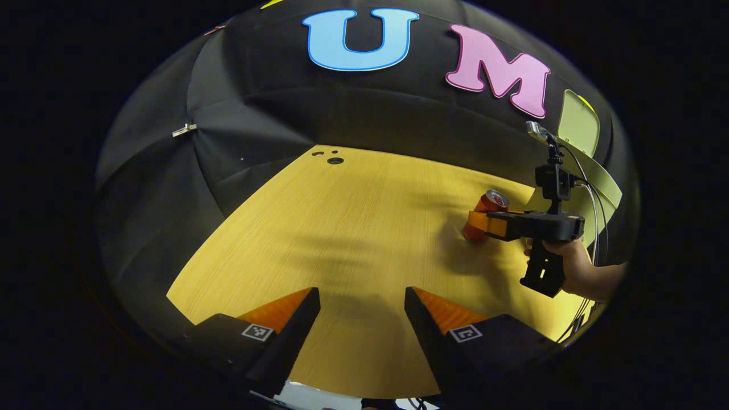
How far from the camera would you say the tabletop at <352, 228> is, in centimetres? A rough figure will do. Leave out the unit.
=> 36
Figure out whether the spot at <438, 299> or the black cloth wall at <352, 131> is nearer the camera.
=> spot at <438, 299>
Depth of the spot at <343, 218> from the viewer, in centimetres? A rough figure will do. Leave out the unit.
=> 38
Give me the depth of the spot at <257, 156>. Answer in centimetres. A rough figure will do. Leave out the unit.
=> 61
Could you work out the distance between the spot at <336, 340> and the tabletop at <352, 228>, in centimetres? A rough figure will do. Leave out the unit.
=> 23
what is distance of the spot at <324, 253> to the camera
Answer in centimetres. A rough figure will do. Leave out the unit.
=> 31
